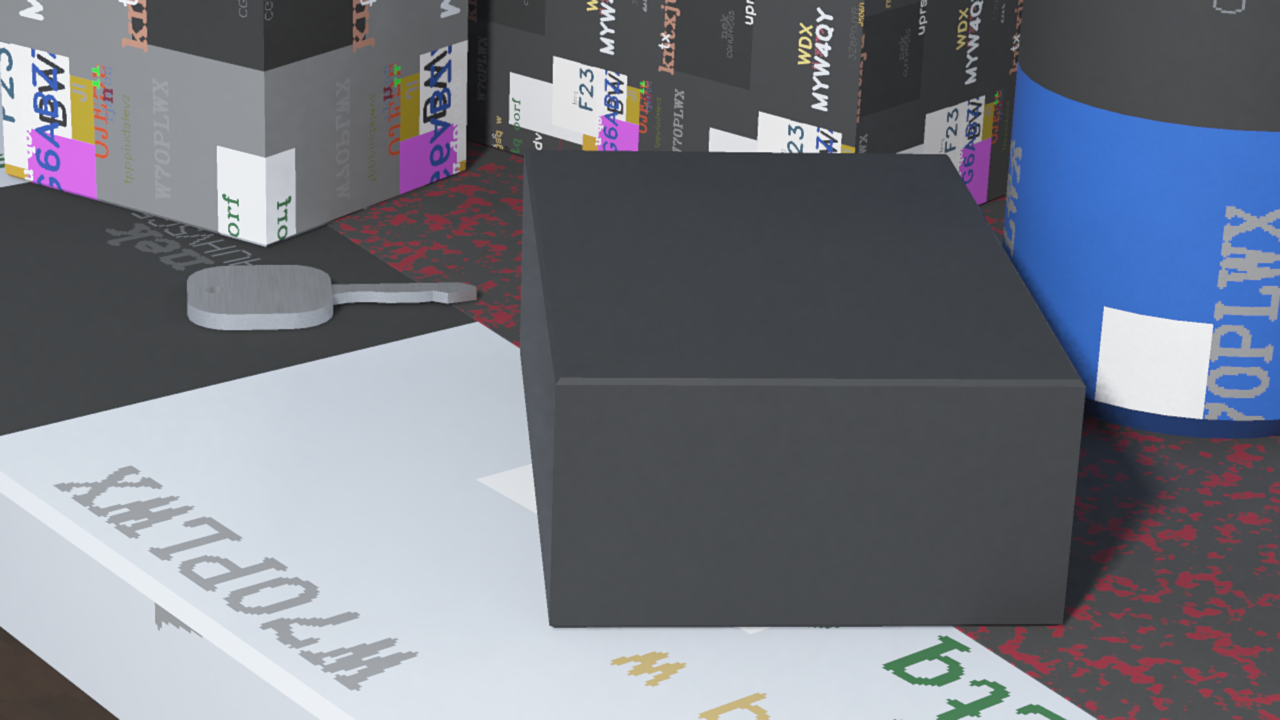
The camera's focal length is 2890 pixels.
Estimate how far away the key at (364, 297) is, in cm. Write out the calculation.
True span ≈ 5.5 cm
Opposite edges: (187, 297), (475, 297)
Span in pixels = 475 − 187 = 288 px
Distance from the camera = focal length × true span ÷ span in pixels = 2890 × 5.5 ÷ 288 = 55.2 cm
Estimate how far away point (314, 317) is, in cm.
54.7
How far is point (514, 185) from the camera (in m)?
0.63
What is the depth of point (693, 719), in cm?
40.8
